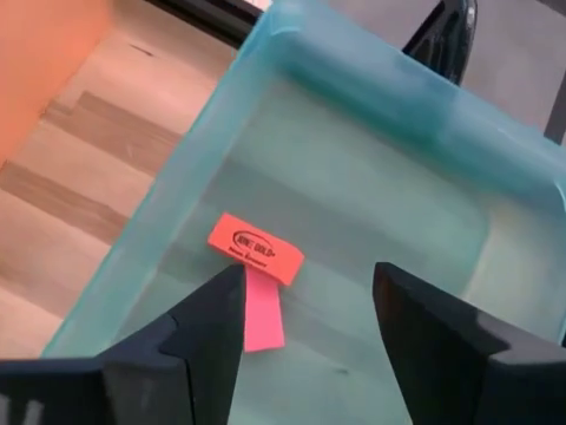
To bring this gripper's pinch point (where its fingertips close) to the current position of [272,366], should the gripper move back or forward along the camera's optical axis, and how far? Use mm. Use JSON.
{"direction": "forward", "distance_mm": 100}

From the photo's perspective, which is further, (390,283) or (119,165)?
(119,165)

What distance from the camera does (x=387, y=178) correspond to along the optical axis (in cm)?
23.9

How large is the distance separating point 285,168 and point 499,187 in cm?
13.1

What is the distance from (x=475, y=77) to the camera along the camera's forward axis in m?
1.301

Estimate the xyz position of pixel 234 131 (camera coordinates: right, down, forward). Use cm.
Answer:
(-2.9, -4.8, 22.5)

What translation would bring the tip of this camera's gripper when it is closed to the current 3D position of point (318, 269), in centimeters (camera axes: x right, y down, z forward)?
(1.2, 1.5, 11.4)

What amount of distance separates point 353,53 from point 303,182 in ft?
0.248

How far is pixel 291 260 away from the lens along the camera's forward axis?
207mm

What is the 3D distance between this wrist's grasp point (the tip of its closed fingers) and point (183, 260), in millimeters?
121

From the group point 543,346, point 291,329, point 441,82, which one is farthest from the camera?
point 291,329

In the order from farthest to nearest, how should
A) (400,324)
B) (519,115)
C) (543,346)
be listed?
(519,115) > (400,324) > (543,346)

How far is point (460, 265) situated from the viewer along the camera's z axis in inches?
9.34

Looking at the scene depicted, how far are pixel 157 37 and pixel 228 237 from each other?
13.3cm

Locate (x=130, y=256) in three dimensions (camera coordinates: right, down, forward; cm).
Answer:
(-8.0, 2.3, 19.8)

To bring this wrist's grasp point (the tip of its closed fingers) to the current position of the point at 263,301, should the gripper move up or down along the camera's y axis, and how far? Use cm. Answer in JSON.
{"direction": "down", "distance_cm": 2.9}

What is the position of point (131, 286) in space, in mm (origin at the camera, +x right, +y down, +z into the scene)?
(-81, 39, 202)

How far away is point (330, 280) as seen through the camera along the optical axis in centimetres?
22.3

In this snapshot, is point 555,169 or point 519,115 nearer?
point 555,169

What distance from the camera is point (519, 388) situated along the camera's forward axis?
5.1 cm

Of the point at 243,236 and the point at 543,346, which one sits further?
the point at 243,236

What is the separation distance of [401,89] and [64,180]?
0.190m

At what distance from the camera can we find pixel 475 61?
1.314 metres

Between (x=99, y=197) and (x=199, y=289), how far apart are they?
152 mm

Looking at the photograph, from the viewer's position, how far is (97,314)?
19.2 cm

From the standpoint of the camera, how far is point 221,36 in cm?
23.6

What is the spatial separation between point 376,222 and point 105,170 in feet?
0.529
